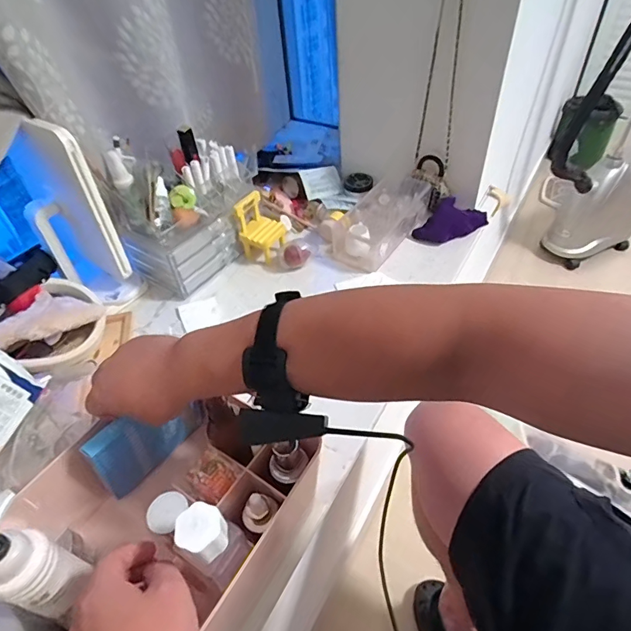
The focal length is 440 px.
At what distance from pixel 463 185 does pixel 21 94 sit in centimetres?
75.5

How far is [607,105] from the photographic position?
2154 mm

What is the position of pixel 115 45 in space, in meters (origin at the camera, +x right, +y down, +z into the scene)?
(-0.312, -0.422, 0.683)

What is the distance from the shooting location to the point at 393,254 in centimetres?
81.7

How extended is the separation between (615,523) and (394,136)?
750 millimetres

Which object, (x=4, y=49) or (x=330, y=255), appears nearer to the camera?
(x=4, y=49)

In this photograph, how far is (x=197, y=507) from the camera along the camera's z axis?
348mm

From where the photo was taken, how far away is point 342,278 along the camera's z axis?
77.7cm

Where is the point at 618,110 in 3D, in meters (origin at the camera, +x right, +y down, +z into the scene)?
(1.614, -1.090, 2.243)

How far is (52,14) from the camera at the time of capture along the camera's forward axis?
64.1 centimetres

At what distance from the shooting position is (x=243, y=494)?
1.429 feet

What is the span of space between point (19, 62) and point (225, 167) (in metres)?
0.32

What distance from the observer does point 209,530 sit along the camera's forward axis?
1.110 ft

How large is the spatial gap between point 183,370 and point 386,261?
0.53 metres

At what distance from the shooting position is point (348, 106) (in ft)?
3.19

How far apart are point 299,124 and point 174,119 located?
0.53m

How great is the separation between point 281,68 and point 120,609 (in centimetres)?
118.8

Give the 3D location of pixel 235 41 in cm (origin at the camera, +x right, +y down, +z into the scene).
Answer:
(-16.4, -56.2, 88.7)

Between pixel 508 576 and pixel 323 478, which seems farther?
pixel 323 478

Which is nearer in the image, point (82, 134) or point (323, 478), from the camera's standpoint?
point (323, 478)

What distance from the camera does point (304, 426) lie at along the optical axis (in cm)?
35.1

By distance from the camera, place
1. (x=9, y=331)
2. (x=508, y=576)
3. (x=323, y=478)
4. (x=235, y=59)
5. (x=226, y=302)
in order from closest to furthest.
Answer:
(x=508, y=576) < (x=323, y=478) < (x=9, y=331) < (x=226, y=302) < (x=235, y=59)

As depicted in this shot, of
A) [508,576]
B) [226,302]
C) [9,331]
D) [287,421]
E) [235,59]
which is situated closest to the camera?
[287,421]
